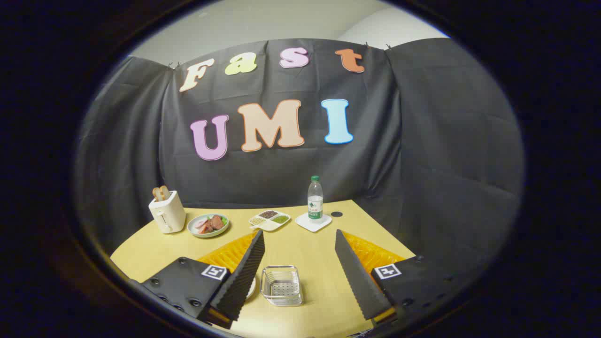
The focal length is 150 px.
the table at 310,249 z-depth (cm) = 45.0
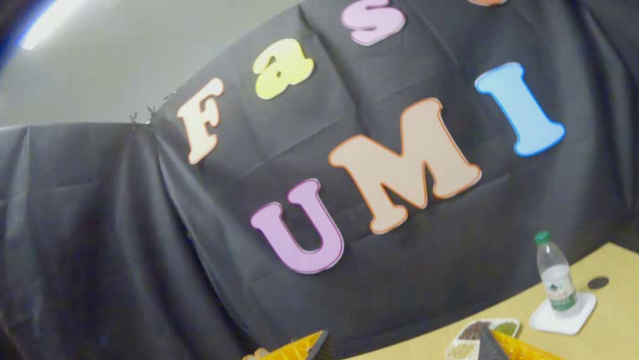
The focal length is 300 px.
the white coaster at 563,324 z-depth (cm) = 37.0
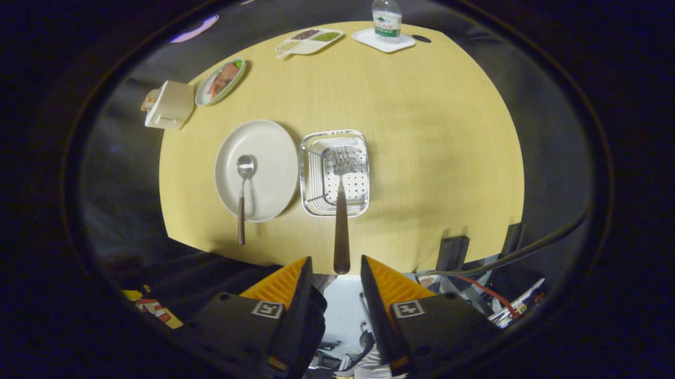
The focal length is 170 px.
the spoon at 242,195 z-depth (cm) = 29.3
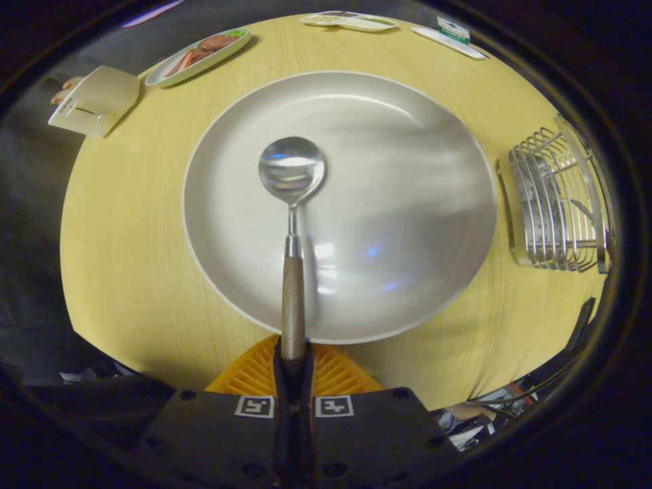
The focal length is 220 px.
the round yellow table at 129,257 z-depth (cm) = 17.8
